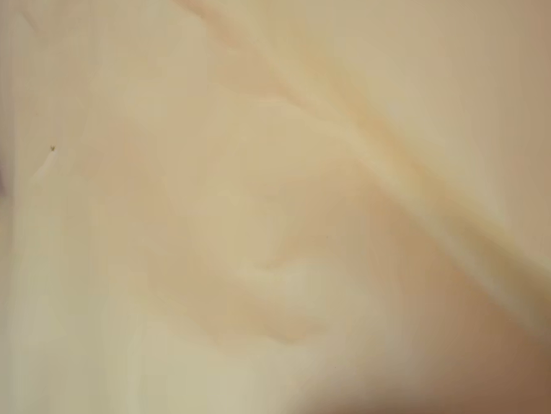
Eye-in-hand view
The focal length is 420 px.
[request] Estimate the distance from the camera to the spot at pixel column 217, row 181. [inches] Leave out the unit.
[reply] 4.5
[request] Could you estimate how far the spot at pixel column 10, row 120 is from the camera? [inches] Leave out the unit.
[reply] 7.8
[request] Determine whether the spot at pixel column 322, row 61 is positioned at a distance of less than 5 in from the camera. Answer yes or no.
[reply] yes
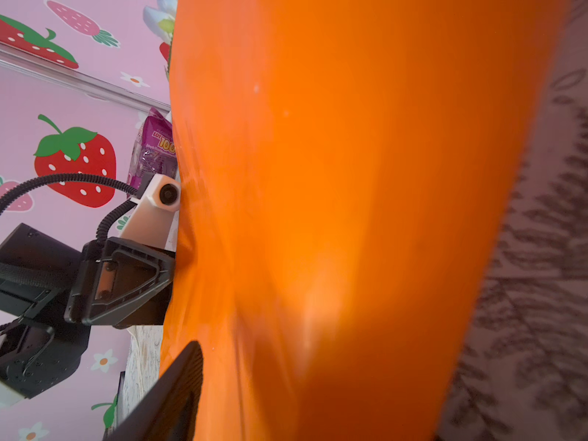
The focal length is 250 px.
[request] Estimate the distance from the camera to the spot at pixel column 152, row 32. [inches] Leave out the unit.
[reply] 13.8
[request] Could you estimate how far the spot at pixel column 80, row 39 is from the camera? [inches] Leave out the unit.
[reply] 15.8
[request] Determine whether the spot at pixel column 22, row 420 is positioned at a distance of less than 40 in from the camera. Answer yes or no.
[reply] yes
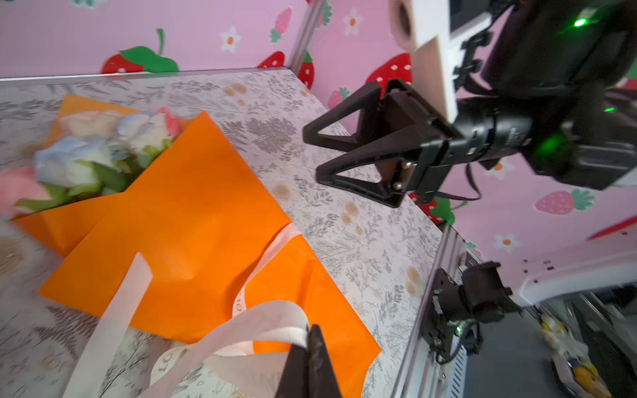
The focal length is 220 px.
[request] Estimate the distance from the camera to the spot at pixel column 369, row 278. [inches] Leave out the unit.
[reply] 17.9
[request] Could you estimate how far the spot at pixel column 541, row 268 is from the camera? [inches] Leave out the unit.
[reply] 14.2
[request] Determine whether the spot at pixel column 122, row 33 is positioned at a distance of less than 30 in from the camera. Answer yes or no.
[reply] yes
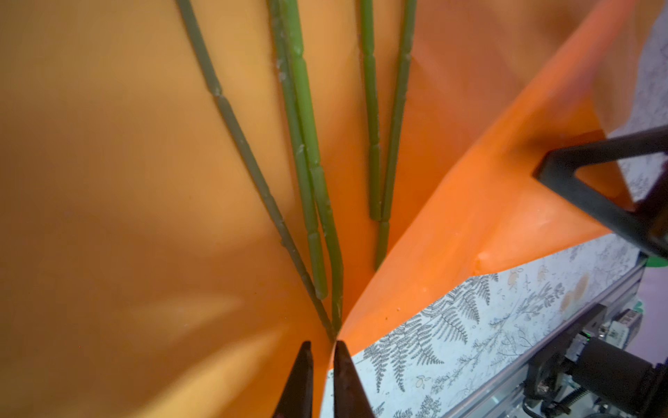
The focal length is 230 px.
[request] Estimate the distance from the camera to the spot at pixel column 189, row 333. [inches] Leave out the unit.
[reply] 3.8
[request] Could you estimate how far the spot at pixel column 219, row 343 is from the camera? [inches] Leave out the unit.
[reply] 4.0
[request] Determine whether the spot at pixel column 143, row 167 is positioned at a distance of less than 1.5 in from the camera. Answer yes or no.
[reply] no
